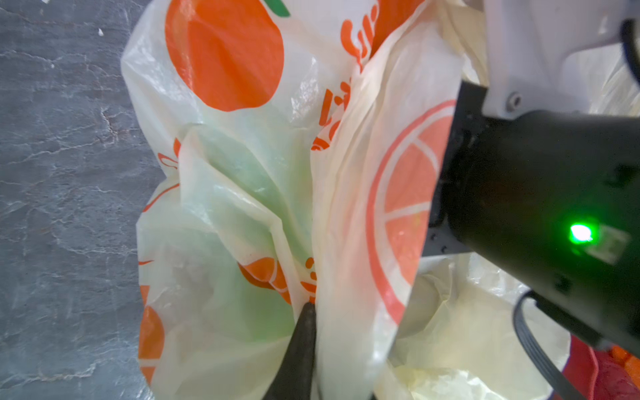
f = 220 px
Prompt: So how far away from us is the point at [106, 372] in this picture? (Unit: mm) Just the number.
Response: 116

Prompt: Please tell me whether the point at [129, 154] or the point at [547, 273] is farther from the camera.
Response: point at [129, 154]

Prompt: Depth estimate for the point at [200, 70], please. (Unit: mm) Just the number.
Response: 98

